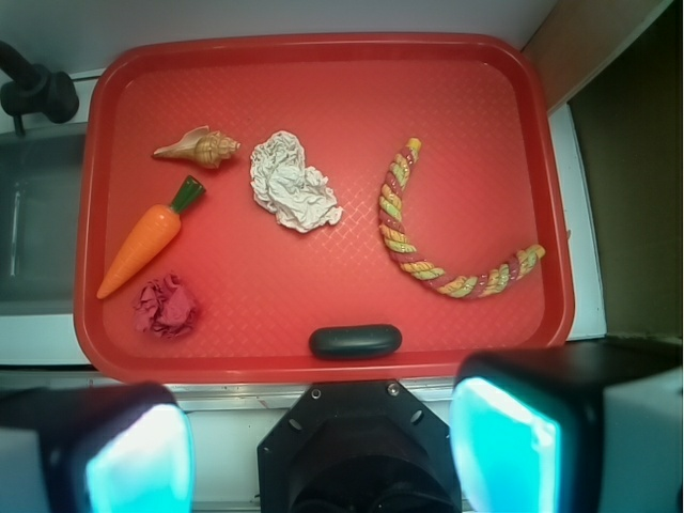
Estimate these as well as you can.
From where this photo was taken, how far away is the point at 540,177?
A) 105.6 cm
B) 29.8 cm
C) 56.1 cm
B
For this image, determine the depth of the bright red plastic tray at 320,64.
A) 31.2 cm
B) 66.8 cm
A
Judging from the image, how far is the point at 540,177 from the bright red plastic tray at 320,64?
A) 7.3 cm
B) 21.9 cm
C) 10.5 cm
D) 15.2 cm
B
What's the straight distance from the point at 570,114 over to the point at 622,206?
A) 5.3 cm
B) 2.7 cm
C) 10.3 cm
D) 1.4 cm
C
